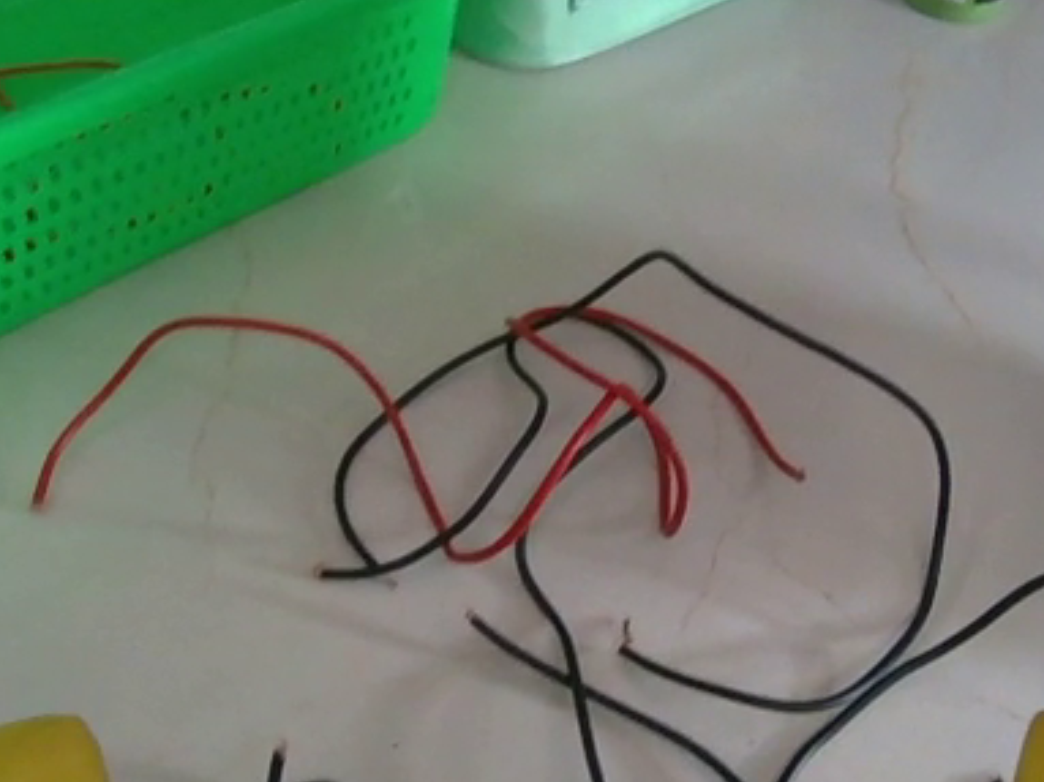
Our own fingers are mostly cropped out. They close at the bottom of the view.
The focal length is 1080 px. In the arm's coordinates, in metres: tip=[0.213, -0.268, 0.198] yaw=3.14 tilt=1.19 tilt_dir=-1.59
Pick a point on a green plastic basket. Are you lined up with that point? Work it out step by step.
Green plastic basket: pixel (276, 34)
Where the gripper would land, going straight down: below the picture
Error right in the picture: about -0.079 m
Error up in the picture: about 0.258 m
Picture right, in the arm's axes = (cos(yaw), sin(yaw)) = (cos(3.14), sin(3.14)) = (-1.000, 0.002)
Picture up, in the arm's axes = (-sin(yaw), cos(yaw)) = (-0.002, -1.000)
Move = error right * picture right + error up * picture up = -0.079 * (-1.000, 0.002) + 0.258 * (-0.002, -1.000) = (0.078, -0.258) m
New position = tip + move = (0.213, -0.268) + (0.078, -0.258) = (0.291, -0.526) m
Distance to move = sqrt(0.078^2 + (-0.258)^2) = 0.270 m
Lined up (within 0.02 m)? 0.270 >= 0.02, so no
